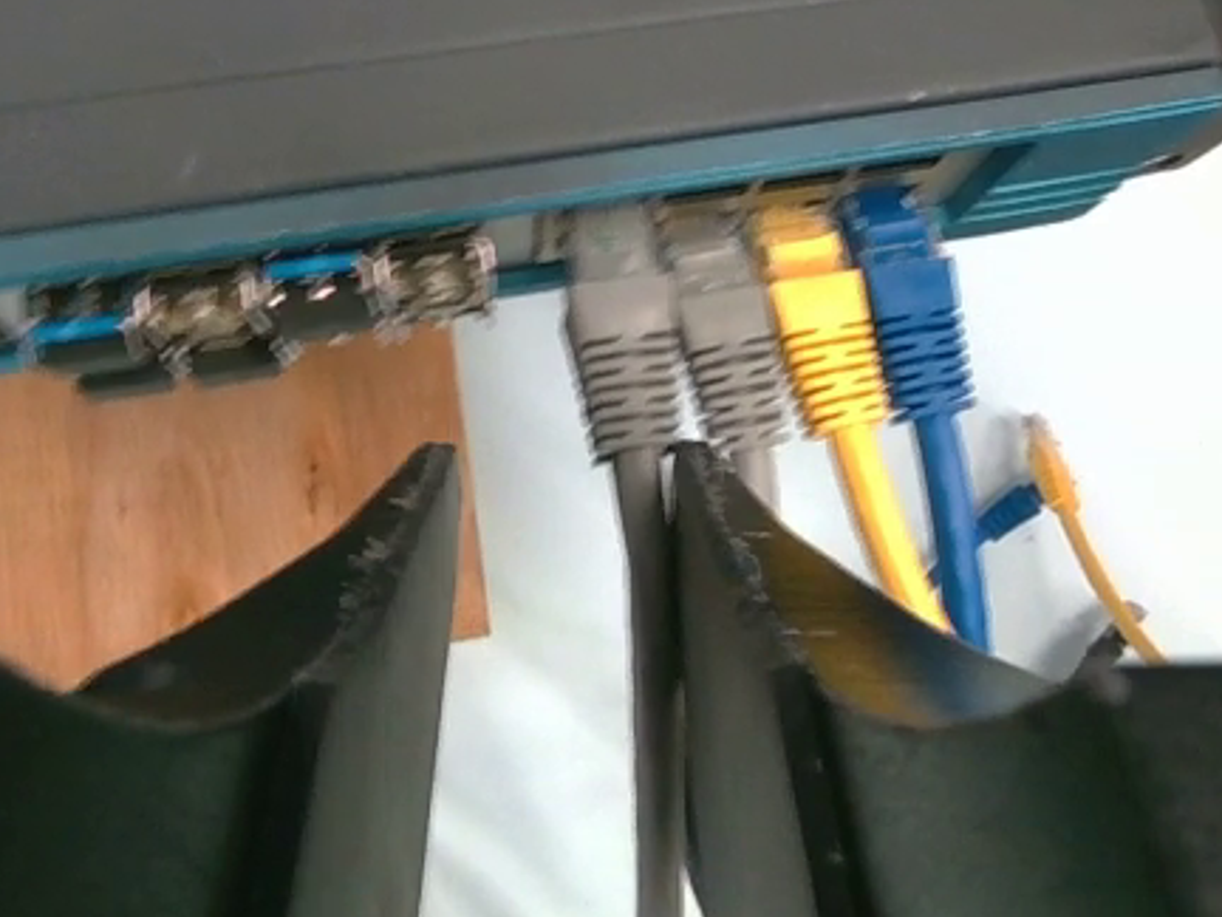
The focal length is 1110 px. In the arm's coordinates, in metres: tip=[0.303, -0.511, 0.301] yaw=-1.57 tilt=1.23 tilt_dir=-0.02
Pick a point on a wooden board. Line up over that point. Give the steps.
Wooden board: at (60, 527)
Spot straight below the gripper: (561, 468)
Error right in the image ≈ -0.177 m
Error up in the image ≈ 0.040 m, ignoring height (the point only appears below the landing spot because of the viewpoint)
Image right, in the arm's axes = (cos(yaw), sin(yaw)) = (cos(-1.57), sin(-1.57)) = (0.001, -1.000)
Image up, in the arm's axes = (-sin(yaw), cos(yaw)) = (1.000, 0.001)
Move = error right × image right + error up × image up = -0.177 × (0.001, -1.000) + 0.040 × (1.000, 0.001) = (0.040, 0.177) m
New position = tip + move = (0.303, -0.511) + (0.040, 0.177) = (0.343, -0.334) m
Distance to move = √(0.040² + 0.177²) = 0.181 m
Lined up already (within 0.02 m)? 0.181 ≥ 0.02, so no
